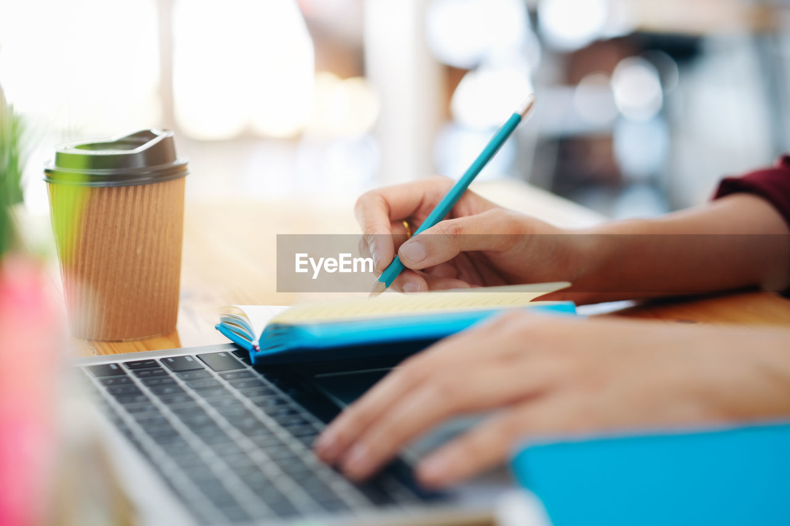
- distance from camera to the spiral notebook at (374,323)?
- 53.6 centimeters
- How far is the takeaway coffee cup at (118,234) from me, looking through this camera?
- 64.0 centimeters
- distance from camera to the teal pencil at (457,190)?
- 72.3 centimeters
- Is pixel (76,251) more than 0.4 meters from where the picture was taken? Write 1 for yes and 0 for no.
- 1
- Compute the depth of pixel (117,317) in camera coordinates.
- 65.8 centimeters
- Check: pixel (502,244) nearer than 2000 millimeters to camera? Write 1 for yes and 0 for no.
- 1
